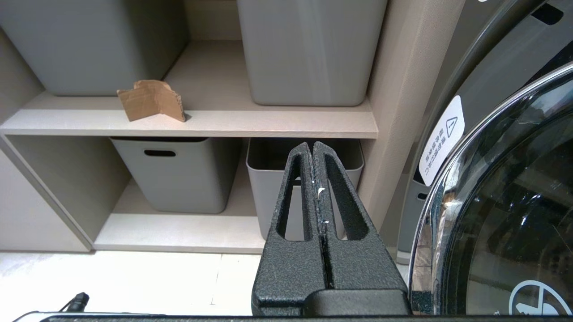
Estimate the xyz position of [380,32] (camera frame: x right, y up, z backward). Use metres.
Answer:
(0.162, 0.230, -0.498)

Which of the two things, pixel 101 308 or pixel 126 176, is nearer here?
pixel 101 308

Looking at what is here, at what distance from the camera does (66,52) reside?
1.760 feet

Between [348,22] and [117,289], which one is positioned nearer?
[348,22]

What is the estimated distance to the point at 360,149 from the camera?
2.040 feet

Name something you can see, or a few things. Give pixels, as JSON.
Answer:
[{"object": "washing machine", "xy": [506, 214]}]

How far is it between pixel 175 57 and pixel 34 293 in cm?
71.0

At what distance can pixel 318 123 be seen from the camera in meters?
0.540

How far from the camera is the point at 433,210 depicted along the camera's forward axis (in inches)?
11.44

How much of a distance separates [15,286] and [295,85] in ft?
2.935

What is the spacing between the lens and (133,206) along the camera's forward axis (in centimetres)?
87.9

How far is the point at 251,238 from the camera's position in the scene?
81.0 cm

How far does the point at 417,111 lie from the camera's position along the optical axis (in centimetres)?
42.0

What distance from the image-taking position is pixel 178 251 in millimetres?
813

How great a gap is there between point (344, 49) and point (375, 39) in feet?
0.175

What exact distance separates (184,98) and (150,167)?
23.3 cm

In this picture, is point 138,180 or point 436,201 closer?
point 436,201

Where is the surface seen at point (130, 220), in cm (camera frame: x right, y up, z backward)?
(-46.4, -16.8, -84.6)
